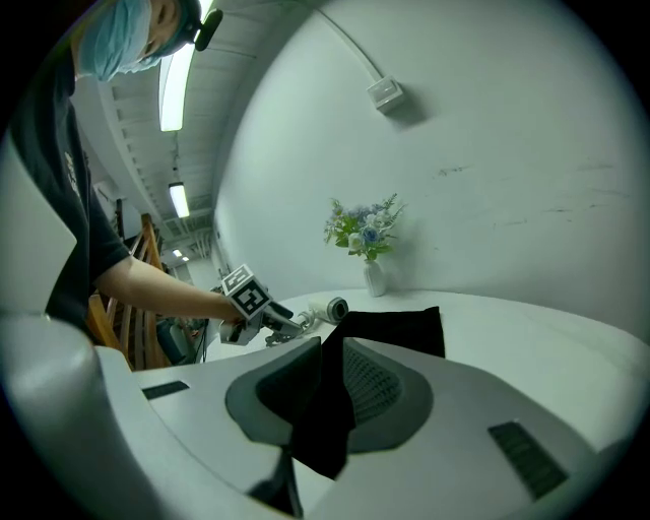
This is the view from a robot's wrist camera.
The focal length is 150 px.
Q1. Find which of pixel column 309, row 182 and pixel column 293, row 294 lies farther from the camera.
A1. Pixel column 293, row 294

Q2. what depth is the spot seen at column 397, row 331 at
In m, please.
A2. 0.293 m

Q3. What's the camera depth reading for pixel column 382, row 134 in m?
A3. 0.369 m

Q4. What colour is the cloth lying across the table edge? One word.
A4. Black

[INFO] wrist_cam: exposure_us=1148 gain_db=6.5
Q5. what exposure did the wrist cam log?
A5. 1148 µs

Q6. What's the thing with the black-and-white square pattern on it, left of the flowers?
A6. It's a hand-held device with a fiducial marker on it, held by the person.

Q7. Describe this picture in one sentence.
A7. A fisheye view from a gripper shows a white table with a dark cloth and a vase of flowers against a wall, while a masked person on the left holds a device with a square marker on it.

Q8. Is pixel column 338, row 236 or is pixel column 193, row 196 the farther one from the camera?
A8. Pixel column 193, row 196

